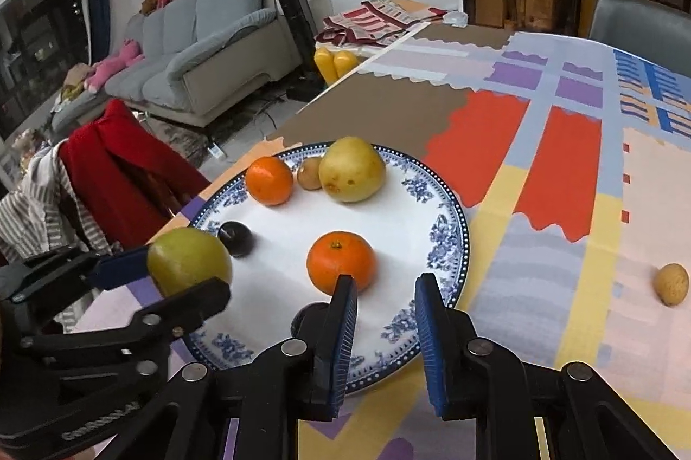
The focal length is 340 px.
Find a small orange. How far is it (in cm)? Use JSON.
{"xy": [339, 252], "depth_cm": 18.5}
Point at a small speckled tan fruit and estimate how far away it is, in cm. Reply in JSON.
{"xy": [665, 284], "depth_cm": 15.2}
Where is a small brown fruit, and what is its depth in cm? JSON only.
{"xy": [309, 179], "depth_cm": 26.0}
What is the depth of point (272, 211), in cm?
26.0
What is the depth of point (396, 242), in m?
0.223
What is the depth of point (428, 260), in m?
0.205
